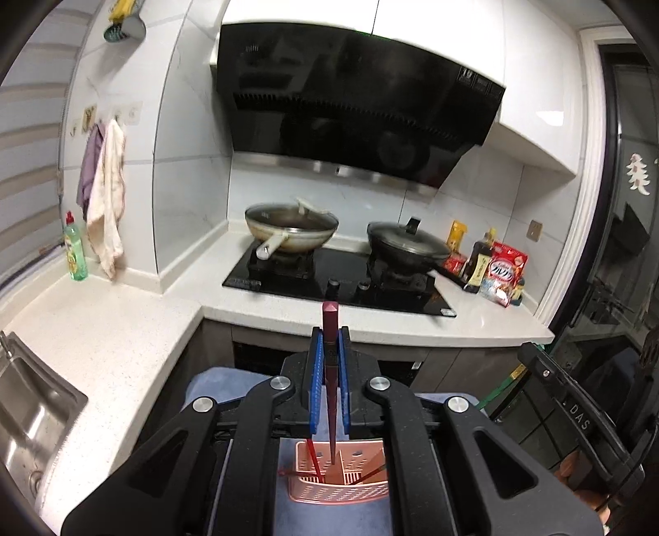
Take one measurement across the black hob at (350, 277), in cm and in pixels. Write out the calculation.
Real span ≈ 71.9 cm
Endpoints: (237, 262), (436, 290)
Span in pixels = √((436 − 237)² + (290 − 262)²) = 201 px
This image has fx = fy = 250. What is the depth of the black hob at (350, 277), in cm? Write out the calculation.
Distance from the camera = focal length × real span / span in pixels = 250 × 71.9 / 201 = 89.4 cm
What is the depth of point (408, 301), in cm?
81.6
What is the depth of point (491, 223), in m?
1.150
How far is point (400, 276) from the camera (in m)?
0.915
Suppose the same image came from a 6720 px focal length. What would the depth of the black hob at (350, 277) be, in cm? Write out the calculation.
Distance from the camera = focal length × real span / span in pixels = 6720 × 71.9 / 201 = 2403.8 cm
